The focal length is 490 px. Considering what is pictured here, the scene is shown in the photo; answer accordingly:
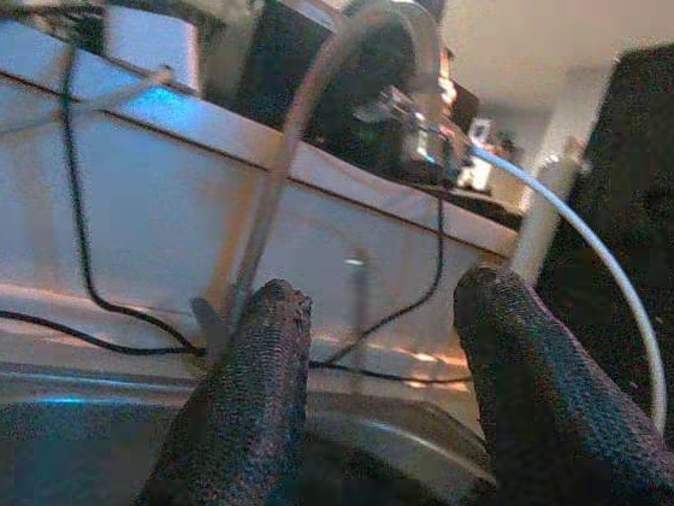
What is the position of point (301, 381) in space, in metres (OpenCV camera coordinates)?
(-0.006, 0.020, 0.076)

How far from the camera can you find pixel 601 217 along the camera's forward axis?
1.534 ft

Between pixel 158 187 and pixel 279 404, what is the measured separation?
0.391 metres

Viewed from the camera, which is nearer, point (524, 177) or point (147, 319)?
point (524, 177)

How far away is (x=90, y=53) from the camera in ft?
1.147

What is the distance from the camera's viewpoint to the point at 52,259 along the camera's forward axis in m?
0.398

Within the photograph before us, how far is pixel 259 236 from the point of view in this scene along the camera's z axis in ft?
1.383

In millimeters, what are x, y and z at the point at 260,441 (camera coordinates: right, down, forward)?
(-10, 24, 60)

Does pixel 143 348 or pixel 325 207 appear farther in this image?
pixel 325 207

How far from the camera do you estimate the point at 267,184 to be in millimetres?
417

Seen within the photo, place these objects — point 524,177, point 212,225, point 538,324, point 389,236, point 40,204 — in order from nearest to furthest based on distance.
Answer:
point 538,324, point 524,177, point 40,204, point 212,225, point 389,236

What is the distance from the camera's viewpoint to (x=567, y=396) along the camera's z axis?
2.46 inches

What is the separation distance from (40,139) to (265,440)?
0.396m

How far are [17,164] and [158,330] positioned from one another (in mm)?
171

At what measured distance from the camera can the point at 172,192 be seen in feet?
1.404

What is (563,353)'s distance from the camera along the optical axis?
0.068 metres

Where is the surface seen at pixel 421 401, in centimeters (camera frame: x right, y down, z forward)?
(9.6, 16.9, 54.7)

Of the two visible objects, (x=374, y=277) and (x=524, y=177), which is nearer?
(x=524, y=177)

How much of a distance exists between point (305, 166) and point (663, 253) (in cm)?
32.5

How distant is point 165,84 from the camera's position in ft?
1.232

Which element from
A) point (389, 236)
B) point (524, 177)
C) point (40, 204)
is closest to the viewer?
point (524, 177)

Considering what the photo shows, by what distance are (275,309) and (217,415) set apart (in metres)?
0.026

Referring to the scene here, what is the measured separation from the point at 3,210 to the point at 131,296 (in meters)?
0.118
